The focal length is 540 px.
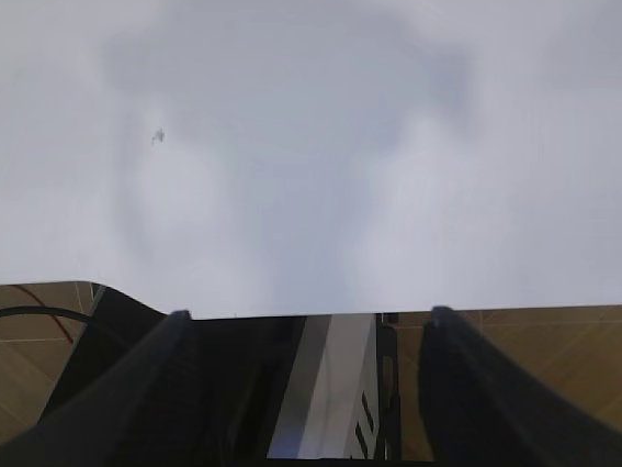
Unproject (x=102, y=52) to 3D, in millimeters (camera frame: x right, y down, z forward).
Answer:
(-99, -86, 253)

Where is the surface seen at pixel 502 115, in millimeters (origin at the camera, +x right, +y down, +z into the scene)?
(84, -52, 235)

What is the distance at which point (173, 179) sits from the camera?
0.873ft

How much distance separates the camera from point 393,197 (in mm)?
252

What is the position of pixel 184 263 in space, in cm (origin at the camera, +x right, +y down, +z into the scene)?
(-6.5, 1.5, 27.8)

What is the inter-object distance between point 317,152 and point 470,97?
0.236ft

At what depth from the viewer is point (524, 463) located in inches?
2.74

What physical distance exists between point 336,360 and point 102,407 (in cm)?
75.0

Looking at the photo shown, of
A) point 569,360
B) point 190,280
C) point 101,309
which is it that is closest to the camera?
point 190,280

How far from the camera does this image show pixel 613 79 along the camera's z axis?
0.23 meters

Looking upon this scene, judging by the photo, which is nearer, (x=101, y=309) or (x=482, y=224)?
(x=482, y=224)

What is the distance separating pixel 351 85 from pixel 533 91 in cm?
7.8

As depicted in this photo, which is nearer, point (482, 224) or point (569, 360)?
point (482, 224)

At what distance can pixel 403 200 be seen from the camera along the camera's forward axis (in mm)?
252

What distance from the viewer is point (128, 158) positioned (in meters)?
0.27

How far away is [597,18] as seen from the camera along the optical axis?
0.719 ft

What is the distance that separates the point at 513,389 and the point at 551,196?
180mm

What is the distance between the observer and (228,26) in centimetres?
24.1

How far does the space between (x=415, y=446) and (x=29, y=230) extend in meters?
1.10

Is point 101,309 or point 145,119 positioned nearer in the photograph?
point 145,119

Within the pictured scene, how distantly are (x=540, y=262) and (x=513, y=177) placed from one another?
4.2cm

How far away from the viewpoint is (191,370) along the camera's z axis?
0.11m

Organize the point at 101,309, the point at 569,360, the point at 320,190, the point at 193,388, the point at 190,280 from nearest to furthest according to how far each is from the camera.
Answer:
1. the point at 193,388
2. the point at 320,190
3. the point at 190,280
4. the point at 101,309
5. the point at 569,360
